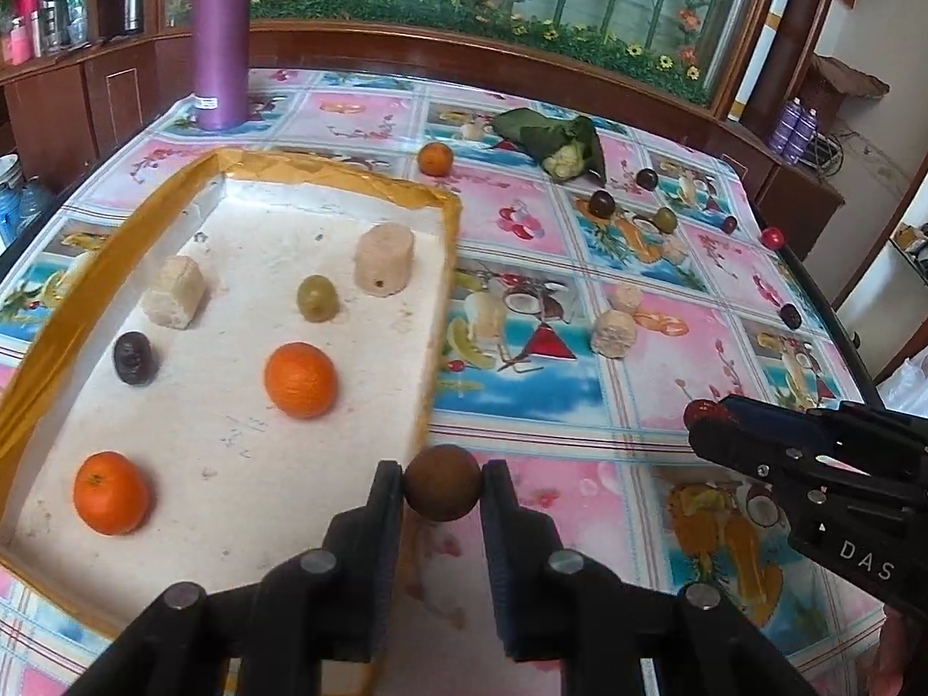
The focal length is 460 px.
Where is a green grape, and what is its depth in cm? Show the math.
Location: (317, 297)
Edges: (318, 275), (318, 323)
Size in the image = 323 − 275 = 48 px
Actual size ≈ 2.7 cm
Distance from the camera = focal length × actual size / size in the image = 460 × 2.7 / 48 = 25.9 cm
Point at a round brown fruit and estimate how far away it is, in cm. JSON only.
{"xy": [441, 484], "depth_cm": 11.4}
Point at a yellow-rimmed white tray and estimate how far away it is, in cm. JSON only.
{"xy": [439, 321], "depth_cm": 22.1}
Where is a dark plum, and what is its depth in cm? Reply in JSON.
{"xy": [134, 358], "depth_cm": 18.9}
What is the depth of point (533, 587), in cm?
7.2
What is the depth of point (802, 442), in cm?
14.4
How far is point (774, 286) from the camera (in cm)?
40.3
